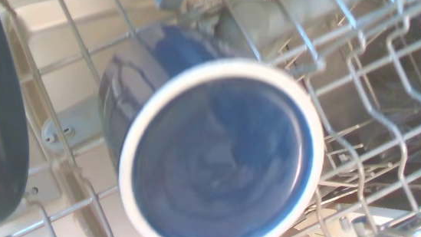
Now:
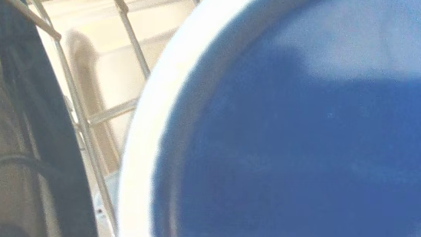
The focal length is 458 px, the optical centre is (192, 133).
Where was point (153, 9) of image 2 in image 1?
out of view
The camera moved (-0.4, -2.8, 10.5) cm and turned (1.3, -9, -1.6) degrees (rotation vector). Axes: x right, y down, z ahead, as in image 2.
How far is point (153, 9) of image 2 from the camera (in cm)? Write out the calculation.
Match in image 1: out of view, so can't triangulate
Depth ≈ 46.3 cm
